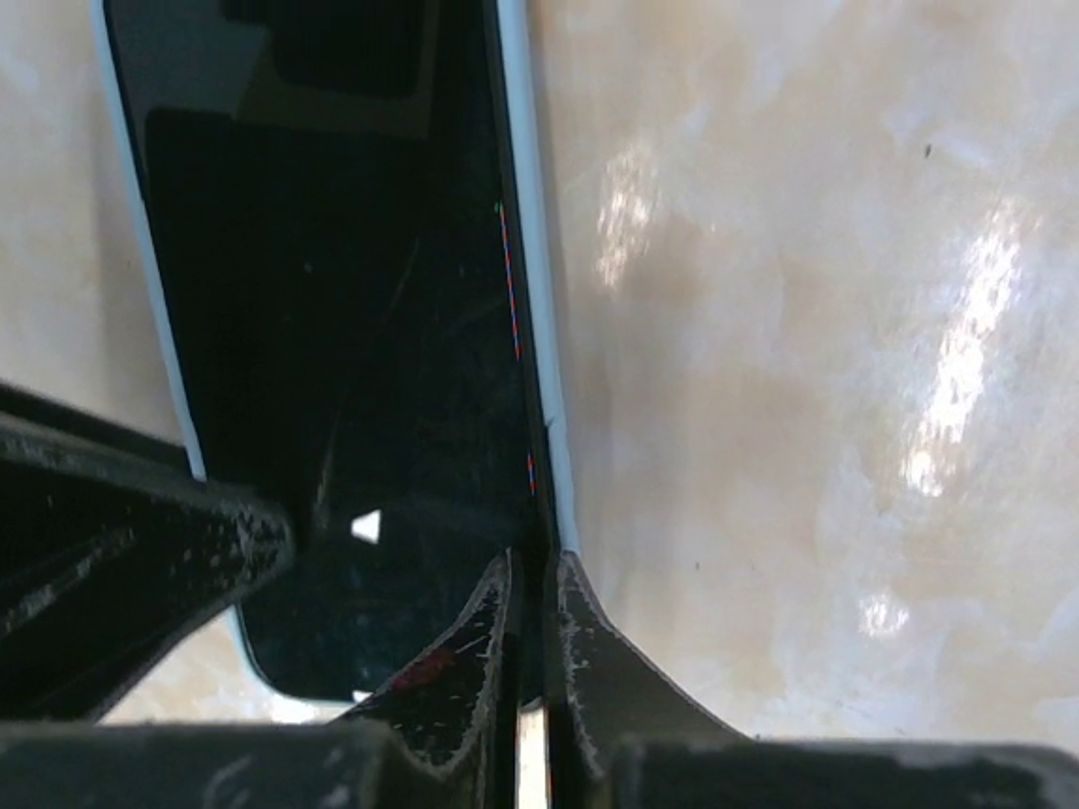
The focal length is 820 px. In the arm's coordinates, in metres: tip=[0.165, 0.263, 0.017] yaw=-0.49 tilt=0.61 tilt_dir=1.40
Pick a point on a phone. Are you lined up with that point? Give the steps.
Phone: pixel (314, 123)
Spot straight below the gripper: (553, 537)
Offset right in the picture: about -0.037 m
Offset up in the picture: about 0.076 m
Picture right, in the arm's axes = (cos(yaw), sin(yaw)) = (cos(-0.49), sin(-0.49)) = (0.882, -0.471)
Picture up, in the arm's axes = (-sin(yaw), cos(yaw)) = (0.471, 0.882)
Move = offset right * picture right + offset up * picture up = -0.037 * (0.882, -0.471) + 0.076 * (0.471, 0.882) = (0.003, 0.084) m
Target = tip + move = (0.165, 0.263) + (0.003, 0.084) = (0.168, 0.347) m
Length of the move = sqrt(0.003^2 + 0.084^2) = 0.084 m
Lined up (within 0.02 m)? 0.084 >= 0.02, so no
